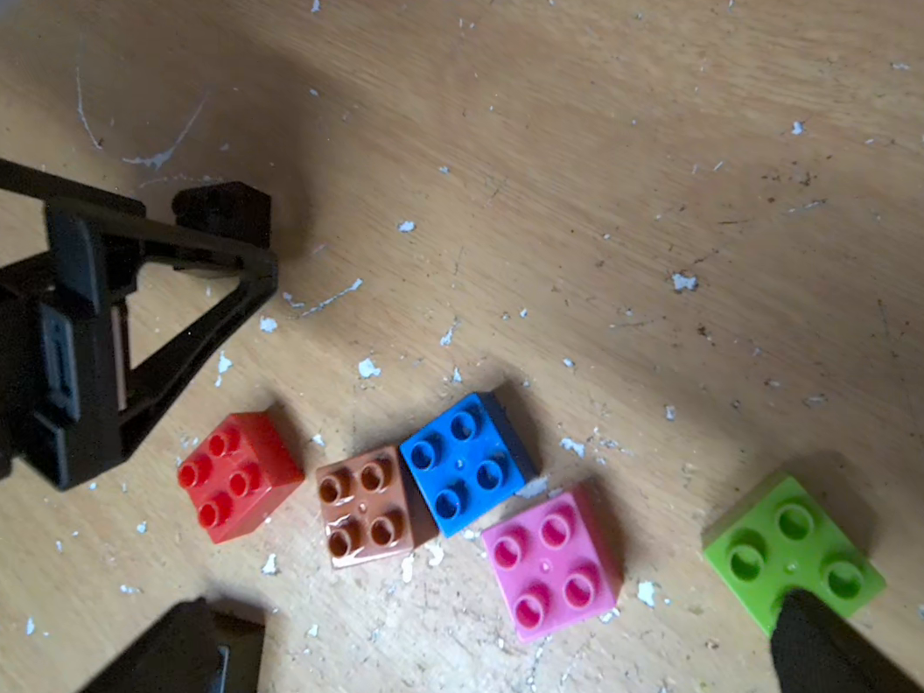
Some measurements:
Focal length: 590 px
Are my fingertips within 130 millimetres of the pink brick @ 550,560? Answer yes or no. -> Yes
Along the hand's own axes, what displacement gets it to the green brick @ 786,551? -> 79 millimetres right, 37 millimetres down and 47 millimetres forward
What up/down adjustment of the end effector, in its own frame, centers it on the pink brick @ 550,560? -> 55 millimetres down
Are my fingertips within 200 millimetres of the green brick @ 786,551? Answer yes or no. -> Yes
